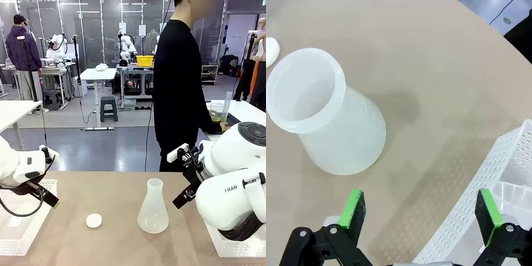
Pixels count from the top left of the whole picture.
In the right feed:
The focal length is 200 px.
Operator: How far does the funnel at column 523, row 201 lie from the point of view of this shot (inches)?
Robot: about 10.7 inches
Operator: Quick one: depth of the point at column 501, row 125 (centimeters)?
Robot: about 28.4 centimeters
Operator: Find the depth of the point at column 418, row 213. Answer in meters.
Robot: about 0.254 meters
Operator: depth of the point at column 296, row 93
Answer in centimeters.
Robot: about 10.0 centimeters
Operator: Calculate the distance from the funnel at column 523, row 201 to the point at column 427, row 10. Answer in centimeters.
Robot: about 36.6 centimeters
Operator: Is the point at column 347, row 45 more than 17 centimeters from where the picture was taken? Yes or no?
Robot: yes
